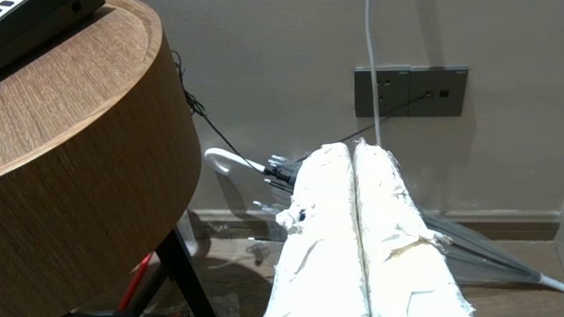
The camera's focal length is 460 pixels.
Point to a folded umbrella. (488, 247)
